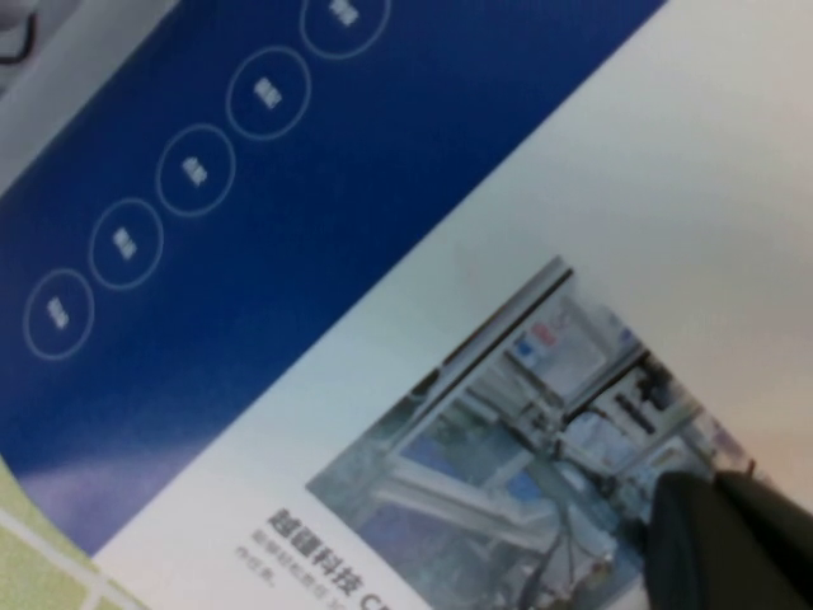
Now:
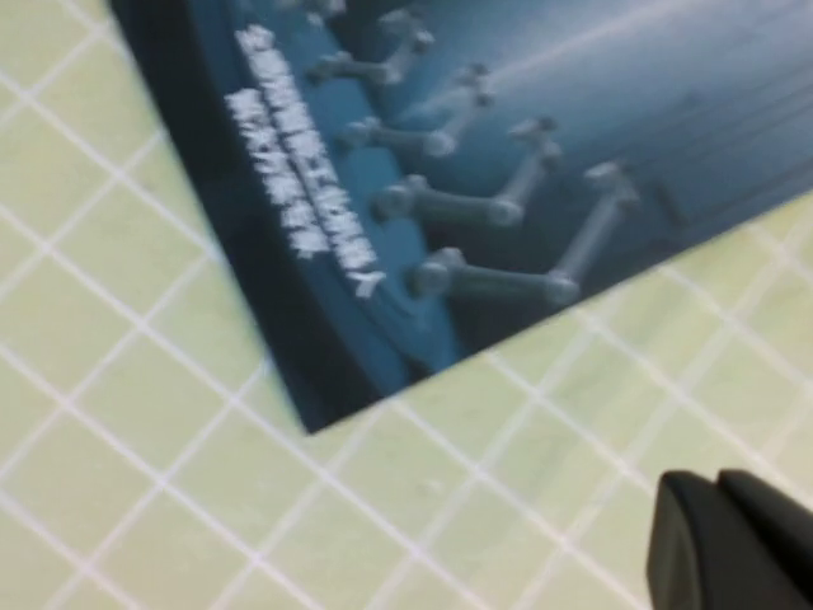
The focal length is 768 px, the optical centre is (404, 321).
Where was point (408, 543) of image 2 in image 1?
out of view
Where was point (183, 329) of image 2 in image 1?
out of view
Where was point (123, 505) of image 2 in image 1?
out of view
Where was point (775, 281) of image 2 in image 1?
out of view
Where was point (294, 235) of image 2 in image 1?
out of view
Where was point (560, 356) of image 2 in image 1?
out of view
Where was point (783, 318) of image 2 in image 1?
out of view
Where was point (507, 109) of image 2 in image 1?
out of view
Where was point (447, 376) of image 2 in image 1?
out of view
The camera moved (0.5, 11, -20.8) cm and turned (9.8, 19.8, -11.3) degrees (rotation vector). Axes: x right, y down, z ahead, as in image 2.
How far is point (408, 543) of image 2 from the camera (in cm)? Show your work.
Match in image 1: out of view, so can't triangulate
Estimated depth ≈ 32.6 cm
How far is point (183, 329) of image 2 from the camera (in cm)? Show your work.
Match in image 1: out of view, so can't triangulate
Estimated depth ≈ 32.2 cm
